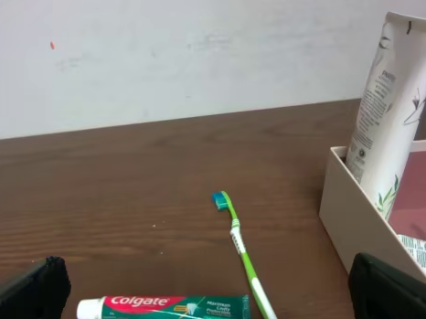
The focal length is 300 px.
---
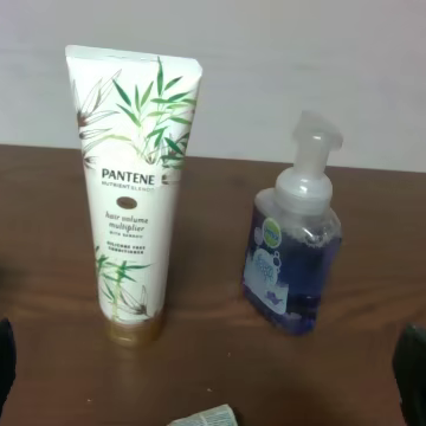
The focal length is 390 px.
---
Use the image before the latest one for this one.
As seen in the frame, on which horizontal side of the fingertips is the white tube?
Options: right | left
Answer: right
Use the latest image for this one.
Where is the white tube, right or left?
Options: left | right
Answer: left
